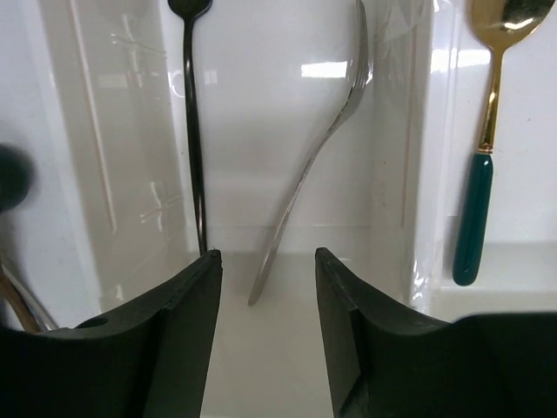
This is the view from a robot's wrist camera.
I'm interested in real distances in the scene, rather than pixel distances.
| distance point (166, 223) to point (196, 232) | 3.0 centimeters. |
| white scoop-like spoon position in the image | White scoop-like spoon not found. |
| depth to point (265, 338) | 25.0 centimeters. |
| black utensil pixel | (193, 131) |
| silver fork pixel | (309, 166) |
